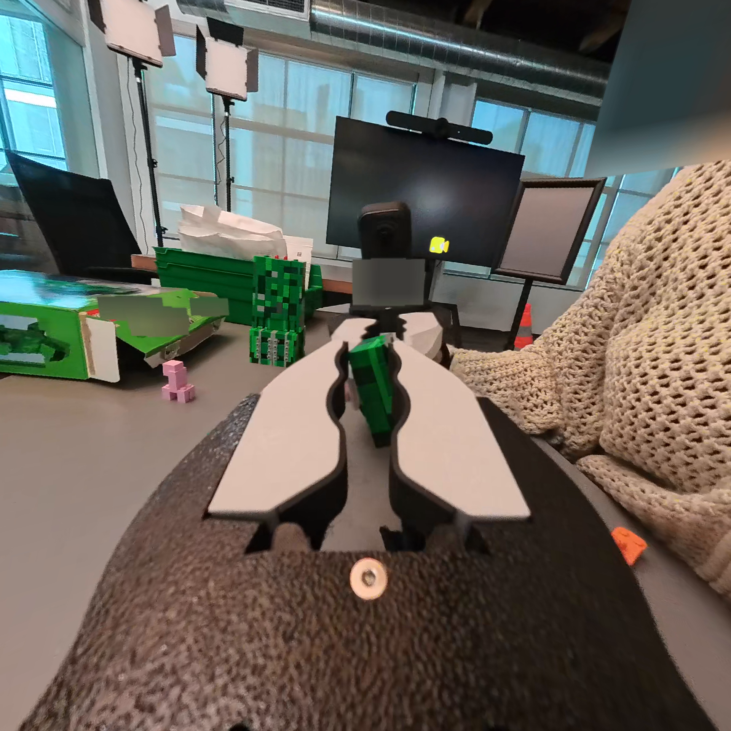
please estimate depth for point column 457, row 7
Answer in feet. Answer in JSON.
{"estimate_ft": 9.9}
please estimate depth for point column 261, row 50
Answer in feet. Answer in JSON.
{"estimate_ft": 10.9}
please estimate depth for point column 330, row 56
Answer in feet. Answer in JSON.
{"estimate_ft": 11.0}
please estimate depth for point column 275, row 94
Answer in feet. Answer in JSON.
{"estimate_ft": 11.5}
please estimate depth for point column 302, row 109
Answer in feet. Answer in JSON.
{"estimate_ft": 11.8}
